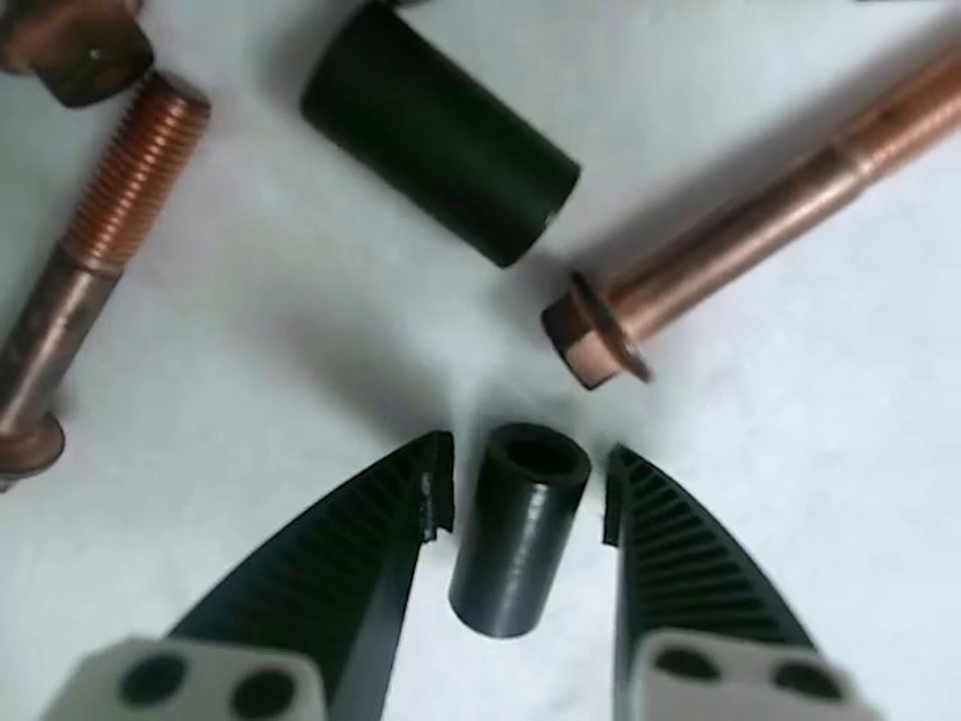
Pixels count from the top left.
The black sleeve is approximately 18 mm in width.
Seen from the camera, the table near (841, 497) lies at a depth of 125 mm.
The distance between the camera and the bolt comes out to 100 mm.
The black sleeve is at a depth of 118 mm.
